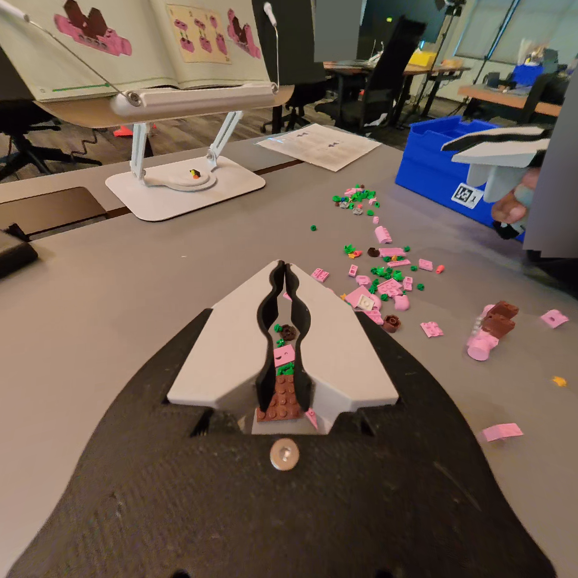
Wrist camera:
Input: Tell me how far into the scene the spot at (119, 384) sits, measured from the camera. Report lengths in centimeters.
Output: 19.0 cm
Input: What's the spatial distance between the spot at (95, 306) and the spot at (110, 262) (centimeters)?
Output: 6.5 cm
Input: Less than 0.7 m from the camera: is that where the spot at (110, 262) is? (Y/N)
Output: Y
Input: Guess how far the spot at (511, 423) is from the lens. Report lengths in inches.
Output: 7.8 in
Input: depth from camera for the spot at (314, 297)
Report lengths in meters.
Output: 0.104 m
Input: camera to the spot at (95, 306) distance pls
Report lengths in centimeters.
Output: 23.5 cm
